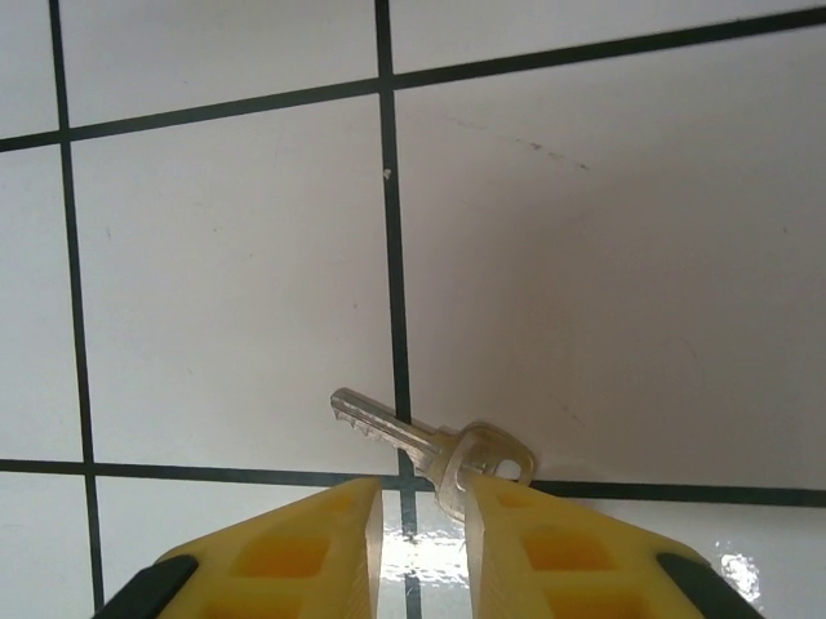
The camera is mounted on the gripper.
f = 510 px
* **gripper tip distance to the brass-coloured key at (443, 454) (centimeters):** 3
